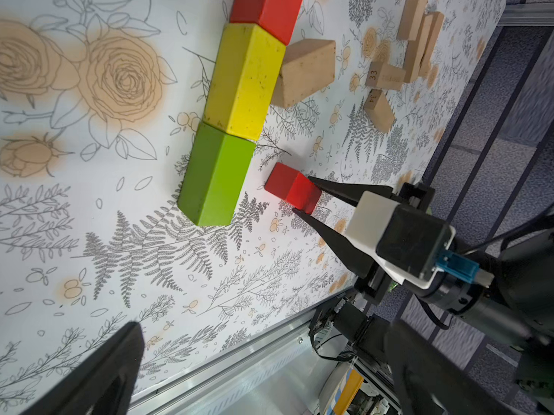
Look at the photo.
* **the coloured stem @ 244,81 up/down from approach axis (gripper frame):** Up 0.075 meters.
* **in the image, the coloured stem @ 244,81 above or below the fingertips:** Above.
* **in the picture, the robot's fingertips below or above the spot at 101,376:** Above.
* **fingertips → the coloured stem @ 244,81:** 0.123 meters.
